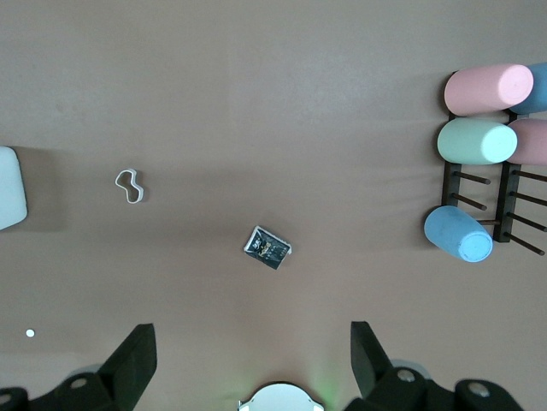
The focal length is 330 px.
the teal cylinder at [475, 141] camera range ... 50.9 centimeters
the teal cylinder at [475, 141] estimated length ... 12.8 centimeters
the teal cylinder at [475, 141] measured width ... 7.4 centimeters
